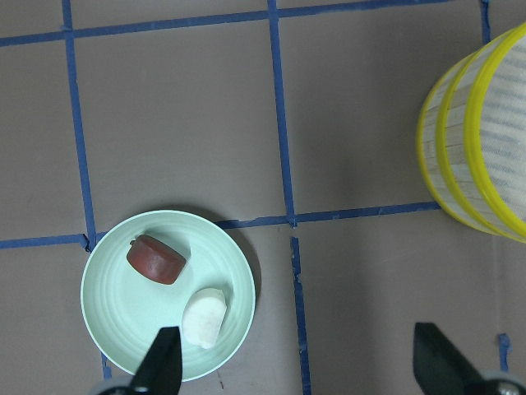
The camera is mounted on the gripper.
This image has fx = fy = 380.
1. Is the gap between the fingertips and the white bun located at 204,316 smaller than 70 centimeters? Yes or no?
yes
2. Along the approach direction, how far must the gripper still advance to reach the brown bun located at 154,259 in centimeters?
About 25.1 centimeters along the axis.
3. Left or right: where is the brown bun located at 154,259 relative to the jaws?
My answer: left.
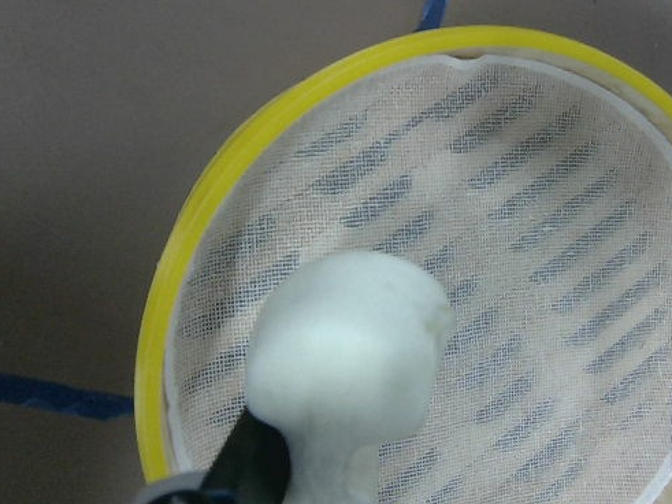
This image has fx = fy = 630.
4. Is the gap between the fingertips and the white bun located at 349,355 smaller than 7.7 centimeters? Yes or no?
yes
